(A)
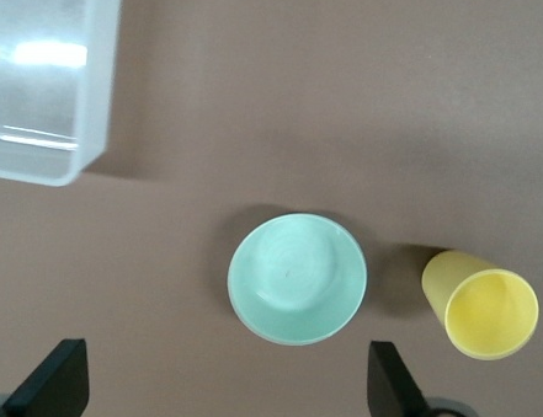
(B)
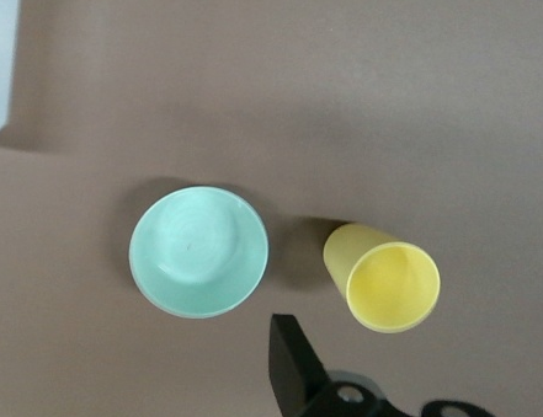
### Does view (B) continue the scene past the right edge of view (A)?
yes

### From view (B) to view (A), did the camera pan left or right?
left

